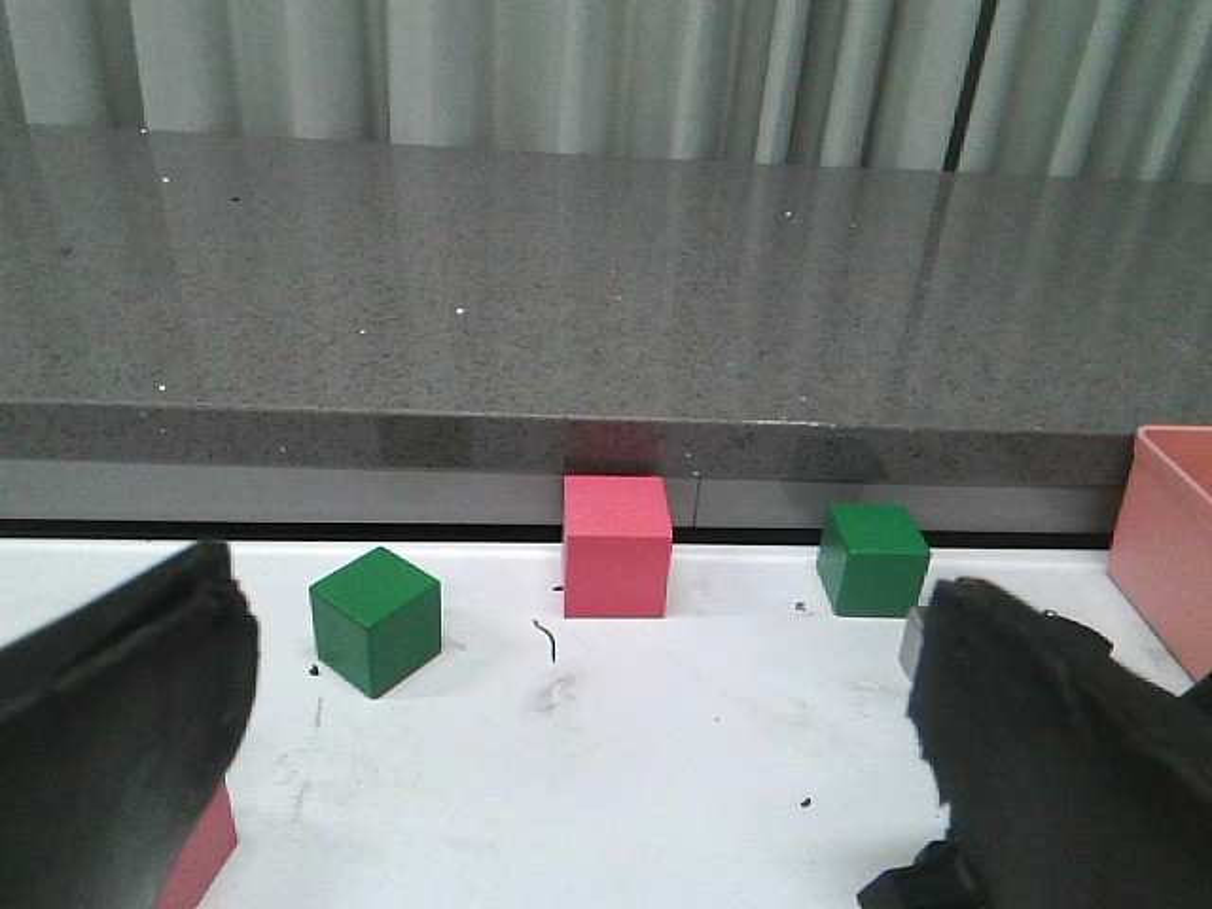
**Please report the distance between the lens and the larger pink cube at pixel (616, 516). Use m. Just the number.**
0.52

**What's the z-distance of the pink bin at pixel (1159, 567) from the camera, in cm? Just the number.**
54

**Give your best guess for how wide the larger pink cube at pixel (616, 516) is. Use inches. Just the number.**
2

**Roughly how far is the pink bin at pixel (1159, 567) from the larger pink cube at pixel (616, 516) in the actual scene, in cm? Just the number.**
32

